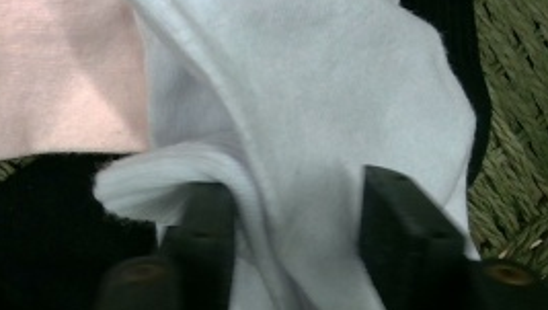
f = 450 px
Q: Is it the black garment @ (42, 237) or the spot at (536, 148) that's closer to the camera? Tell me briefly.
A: That would be the black garment @ (42, 237).
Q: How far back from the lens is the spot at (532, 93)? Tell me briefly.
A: It's 6.8 inches away.
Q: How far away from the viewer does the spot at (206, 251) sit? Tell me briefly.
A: That's 2.8 inches.
